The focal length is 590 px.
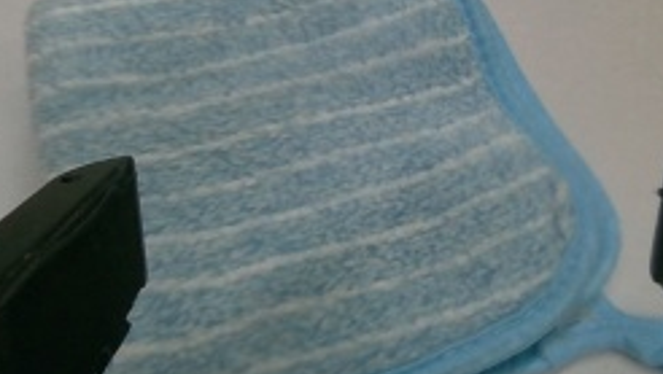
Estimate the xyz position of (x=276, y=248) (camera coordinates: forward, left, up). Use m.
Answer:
(0.154, 0.014, -0.016)

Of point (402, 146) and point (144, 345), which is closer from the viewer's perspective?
point (144, 345)

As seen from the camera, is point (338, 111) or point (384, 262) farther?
point (338, 111)

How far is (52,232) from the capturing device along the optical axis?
2.82 inches

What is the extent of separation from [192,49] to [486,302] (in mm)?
112

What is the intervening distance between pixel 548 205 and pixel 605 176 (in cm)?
5.4

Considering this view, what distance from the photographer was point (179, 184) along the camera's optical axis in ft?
0.529

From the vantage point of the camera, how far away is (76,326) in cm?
7.6

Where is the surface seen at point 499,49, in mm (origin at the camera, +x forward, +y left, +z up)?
(189, -55, 45)

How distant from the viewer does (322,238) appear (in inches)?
6.14

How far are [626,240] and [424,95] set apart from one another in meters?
0.079

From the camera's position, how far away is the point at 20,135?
191 millimetres

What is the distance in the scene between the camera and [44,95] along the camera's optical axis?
16.6cm

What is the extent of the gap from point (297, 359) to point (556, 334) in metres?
0.075

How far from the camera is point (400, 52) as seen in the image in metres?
0.182

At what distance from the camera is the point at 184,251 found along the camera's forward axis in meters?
0.152

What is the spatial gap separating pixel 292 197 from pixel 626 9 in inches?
6.72

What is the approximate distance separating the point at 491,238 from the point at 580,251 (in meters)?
0.022

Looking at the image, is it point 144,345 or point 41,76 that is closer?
point 144,345

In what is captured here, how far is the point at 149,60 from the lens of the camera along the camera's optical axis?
0.175 meters

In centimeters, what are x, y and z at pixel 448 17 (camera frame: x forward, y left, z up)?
(18.5, -3.8, 5.5)
